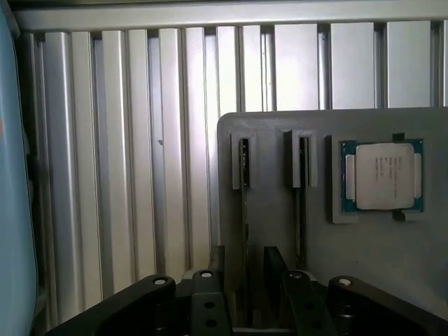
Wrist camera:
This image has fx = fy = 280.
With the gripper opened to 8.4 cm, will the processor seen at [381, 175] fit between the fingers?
Yes
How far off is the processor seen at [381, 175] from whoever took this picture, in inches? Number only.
6.8
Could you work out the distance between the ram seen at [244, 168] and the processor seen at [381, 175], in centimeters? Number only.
8.7
